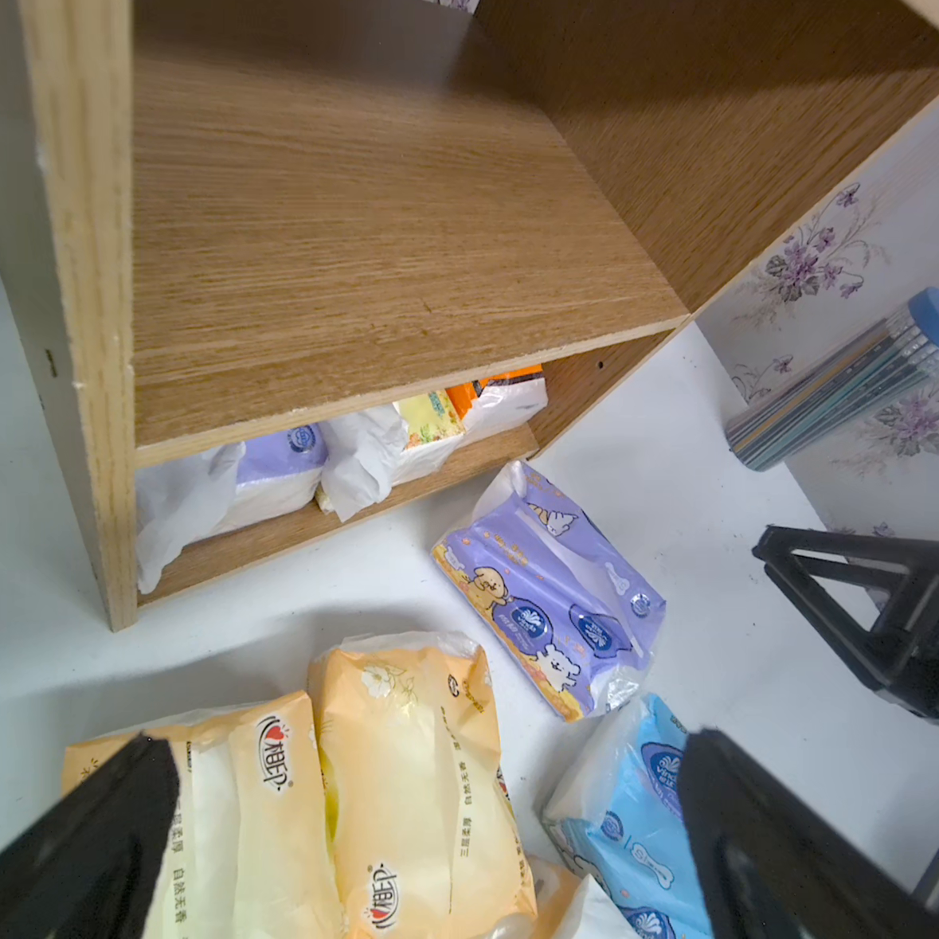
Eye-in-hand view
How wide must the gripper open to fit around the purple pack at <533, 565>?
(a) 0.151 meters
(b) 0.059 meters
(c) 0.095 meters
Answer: c
